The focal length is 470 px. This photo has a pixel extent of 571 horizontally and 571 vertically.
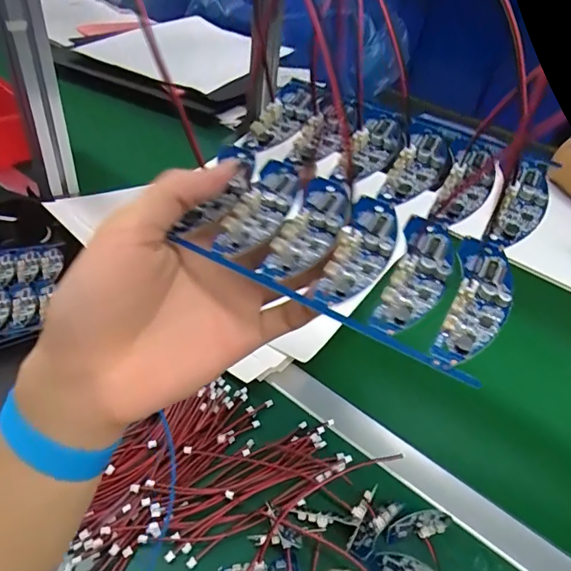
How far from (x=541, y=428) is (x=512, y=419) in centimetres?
3.9

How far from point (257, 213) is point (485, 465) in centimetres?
59.1

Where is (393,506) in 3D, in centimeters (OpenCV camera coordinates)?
(9.7, 19.8, 42.2)

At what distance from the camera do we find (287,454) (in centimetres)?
45.7

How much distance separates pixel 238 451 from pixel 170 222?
30.7 cm

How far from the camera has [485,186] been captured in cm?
23.3

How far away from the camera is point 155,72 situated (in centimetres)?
104.5

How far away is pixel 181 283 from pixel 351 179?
3.95 inches

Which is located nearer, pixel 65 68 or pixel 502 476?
pixel 502 476

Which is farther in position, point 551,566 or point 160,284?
point 551,566

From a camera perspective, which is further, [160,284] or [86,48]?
[86,48]

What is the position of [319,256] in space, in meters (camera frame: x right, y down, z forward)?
(0.016, -0.013, 0.216)

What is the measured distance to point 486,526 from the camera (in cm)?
45.0

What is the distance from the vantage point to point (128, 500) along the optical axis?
0.41 meters

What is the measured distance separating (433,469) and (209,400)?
0.782 feet

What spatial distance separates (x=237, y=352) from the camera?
0.24 meters

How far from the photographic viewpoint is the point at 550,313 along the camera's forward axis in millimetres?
653

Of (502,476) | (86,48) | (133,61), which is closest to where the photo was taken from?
(502,476)

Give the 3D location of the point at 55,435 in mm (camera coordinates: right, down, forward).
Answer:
(-108, 70, 219)

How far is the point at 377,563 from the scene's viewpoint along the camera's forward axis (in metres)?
0.39

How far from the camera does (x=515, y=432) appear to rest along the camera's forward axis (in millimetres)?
655

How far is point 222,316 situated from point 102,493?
269 millimetres

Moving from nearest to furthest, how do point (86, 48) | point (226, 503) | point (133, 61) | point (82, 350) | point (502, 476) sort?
point (82, 350)
point (226, 503)
point (502, 476)
point (133, 61)
point (86, 48)
